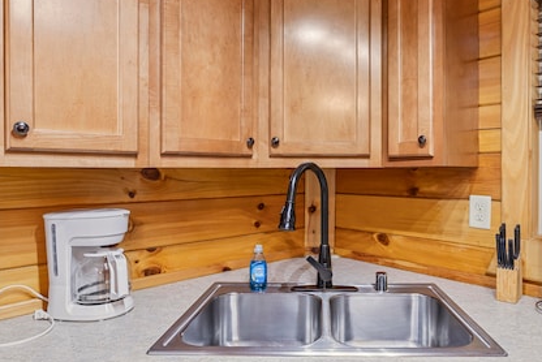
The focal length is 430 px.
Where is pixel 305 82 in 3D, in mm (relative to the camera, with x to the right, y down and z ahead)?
(116, -320, 1391)

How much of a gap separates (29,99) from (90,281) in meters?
0.53

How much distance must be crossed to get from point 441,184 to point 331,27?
686 millimetres

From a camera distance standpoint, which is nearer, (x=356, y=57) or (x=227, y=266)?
(x=356, y=57)

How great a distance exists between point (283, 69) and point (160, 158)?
49 cm

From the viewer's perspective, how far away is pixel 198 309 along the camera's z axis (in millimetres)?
1276

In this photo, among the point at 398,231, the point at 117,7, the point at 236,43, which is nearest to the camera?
the point at 117,7

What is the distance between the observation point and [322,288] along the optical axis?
1406 mm

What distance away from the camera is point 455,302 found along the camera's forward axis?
1.23 metres

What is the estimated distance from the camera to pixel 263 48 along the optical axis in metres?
1.40

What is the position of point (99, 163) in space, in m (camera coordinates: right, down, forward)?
(-0.42, -0.04, 1.12)

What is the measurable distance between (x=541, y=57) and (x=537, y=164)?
35cm

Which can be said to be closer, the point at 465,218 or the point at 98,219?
the point at 98,219

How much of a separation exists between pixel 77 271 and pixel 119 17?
68cm

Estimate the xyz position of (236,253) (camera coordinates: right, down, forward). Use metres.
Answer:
(-0.13, 0.28, 1.73)

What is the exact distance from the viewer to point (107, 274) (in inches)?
50.2

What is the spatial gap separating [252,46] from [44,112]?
0.63m

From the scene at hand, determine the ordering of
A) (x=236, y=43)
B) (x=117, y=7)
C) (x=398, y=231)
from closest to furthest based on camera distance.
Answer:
1. (x=117, y=7)
2. (x=236, y=43)
3. (x=398, y=231)

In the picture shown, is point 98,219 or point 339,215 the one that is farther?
point 339,215

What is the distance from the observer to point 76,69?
1.06 meters

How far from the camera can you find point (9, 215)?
4.19 feet

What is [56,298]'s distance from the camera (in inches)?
47.8

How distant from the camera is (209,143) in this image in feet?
4.22
